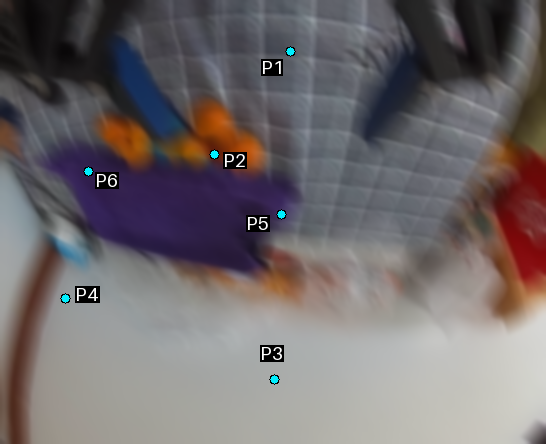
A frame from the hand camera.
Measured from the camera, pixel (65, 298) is 49.5 centimeters away.
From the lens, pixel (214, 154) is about 25.5 centimeters away.
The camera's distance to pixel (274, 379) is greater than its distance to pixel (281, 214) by 16.1 centimeters.
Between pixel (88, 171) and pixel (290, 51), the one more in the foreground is pixel (290, 51).
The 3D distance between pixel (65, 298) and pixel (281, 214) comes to 70.0 centimeters.
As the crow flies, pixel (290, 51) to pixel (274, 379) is 56.4 centimeters.
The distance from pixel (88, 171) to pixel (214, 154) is 19.1 centimeters.
